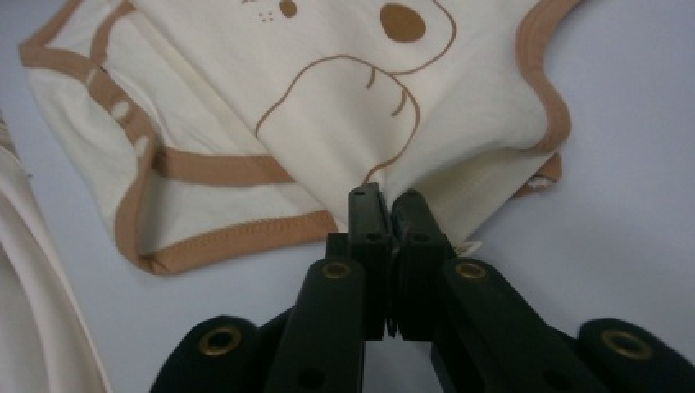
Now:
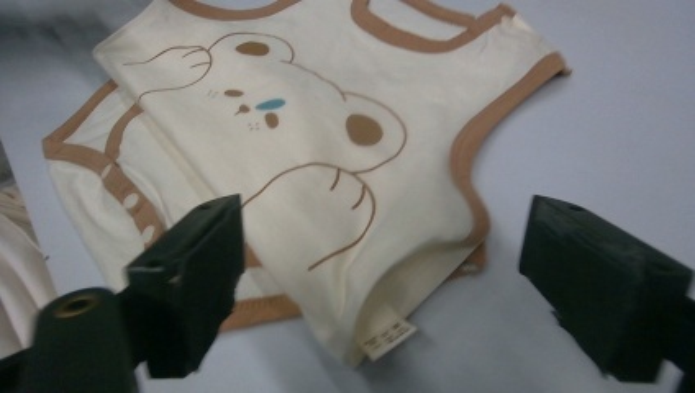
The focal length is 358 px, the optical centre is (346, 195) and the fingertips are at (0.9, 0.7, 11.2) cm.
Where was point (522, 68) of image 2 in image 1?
out of view
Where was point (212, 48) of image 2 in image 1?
out of view
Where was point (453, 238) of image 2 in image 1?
[522, 140]
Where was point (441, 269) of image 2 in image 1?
[508, 183]
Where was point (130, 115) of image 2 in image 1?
[116, 14]
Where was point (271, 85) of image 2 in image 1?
out of view
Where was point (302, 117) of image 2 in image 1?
[326, 3]
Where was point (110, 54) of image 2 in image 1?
out of view
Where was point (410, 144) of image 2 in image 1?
[461, 38]
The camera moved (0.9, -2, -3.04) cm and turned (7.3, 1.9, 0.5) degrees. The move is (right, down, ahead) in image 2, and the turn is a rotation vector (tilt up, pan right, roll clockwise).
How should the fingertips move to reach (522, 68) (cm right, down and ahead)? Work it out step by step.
In image 1: out of view, so can't triangulate
Depth by eye ~ 21.4 cm
Right of the camera = (x - centre x) * depth / focal length = (522 - 346) * 21.4 / 358 = 10.5 cm
Down from the camera = (y - centre y) * depth / focal length = (68 - 195) * 21.4 / 358 = -7.6 cm
From the fingertips = (right, down, depth) - fingertips = (10.5, -7.6, 21.4) - (0.9, 0.7, 11.2) = (9.6, -8.3, 10.2) cm
Between the fingers? no
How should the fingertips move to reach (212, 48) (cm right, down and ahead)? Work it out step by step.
In image 1: out of view, so can't triangulate
Depth by eye ~ 24.8 cm
Right of the camera ~ -9.4 cm
Down from the camera ~ -10.3 cm
From the fingertips = (right, down, depth) - fingertips = (-9.4, -10.3, 24.8) - (0.9, 0.7, 11.2) = (-10.3, -11.0, 13.6) cm
Between the fingers? no
